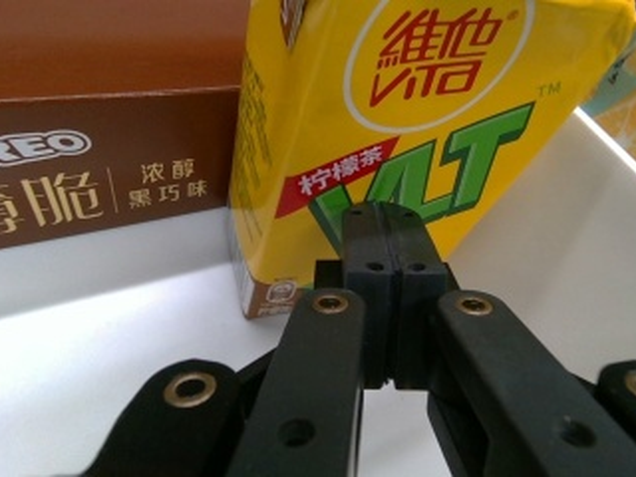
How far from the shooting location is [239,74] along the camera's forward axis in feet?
0.409

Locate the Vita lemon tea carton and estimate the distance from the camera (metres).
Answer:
(394, 120), 0.087 metres

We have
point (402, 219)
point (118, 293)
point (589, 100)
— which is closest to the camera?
point (402, 219)

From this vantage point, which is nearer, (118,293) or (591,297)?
(591,297)

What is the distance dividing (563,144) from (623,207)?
0.072 feet

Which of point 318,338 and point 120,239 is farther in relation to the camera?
point 120,239

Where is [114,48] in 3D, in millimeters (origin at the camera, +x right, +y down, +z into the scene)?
(-54, -51, 119)

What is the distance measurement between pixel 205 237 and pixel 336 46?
0.097 m

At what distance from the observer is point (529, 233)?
0.396 feet

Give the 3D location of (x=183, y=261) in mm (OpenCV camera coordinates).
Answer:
(-44, 8, 146)

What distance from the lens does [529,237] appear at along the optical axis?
12.1 centimetres

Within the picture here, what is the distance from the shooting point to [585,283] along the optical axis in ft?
0.356

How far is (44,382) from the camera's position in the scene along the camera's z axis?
11.7 cm

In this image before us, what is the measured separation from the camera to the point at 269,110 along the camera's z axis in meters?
0.093

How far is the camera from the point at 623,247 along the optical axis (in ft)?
0.323

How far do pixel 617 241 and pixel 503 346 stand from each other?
0.205ft

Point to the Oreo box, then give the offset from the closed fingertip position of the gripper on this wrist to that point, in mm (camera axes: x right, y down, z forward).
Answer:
[66, 169], offset (-84, -20, 9)

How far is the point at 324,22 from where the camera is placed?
6.9cm

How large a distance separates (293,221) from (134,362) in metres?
0.065
